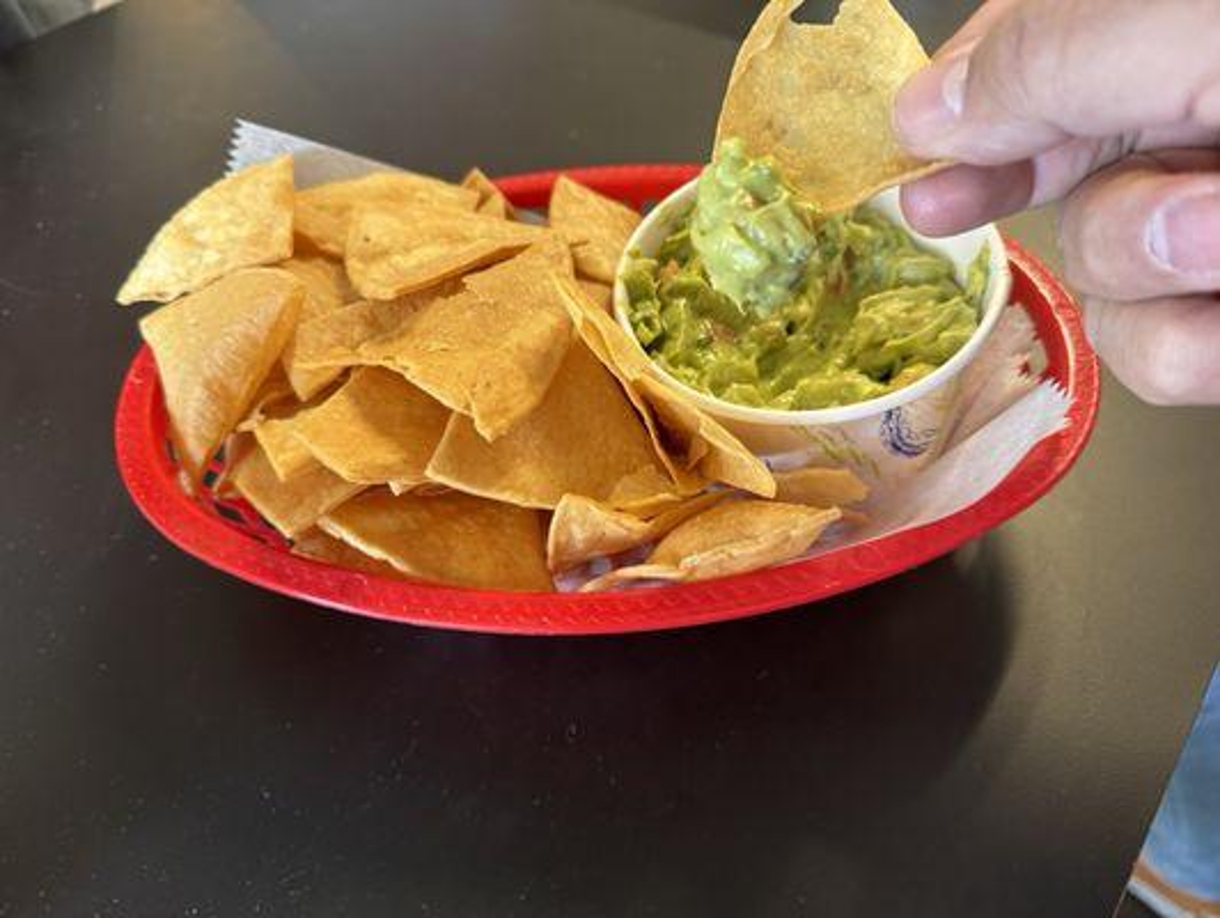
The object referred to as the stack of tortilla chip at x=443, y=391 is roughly 181 mm long.
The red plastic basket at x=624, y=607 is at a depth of 432 mm.
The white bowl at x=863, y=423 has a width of 84 mm.
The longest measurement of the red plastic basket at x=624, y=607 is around 220 mm.
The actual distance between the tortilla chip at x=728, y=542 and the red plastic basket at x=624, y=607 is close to 28 mm.
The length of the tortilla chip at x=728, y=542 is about 61 mm.
